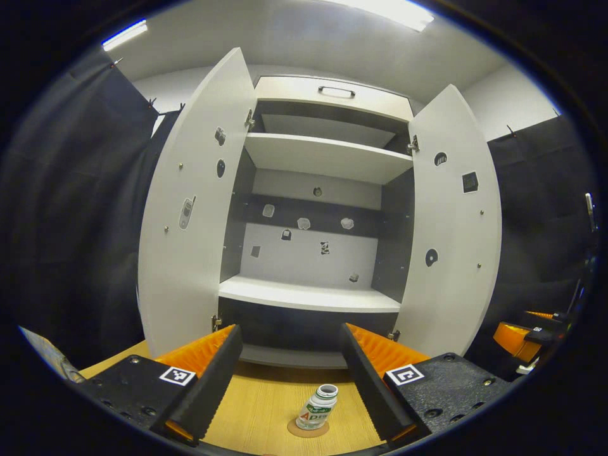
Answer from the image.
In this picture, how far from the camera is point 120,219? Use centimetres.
64.2
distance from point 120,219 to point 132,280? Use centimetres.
34.2
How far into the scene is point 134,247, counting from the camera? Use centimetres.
72.9
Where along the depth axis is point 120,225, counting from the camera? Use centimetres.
64.3
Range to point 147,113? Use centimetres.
71.8
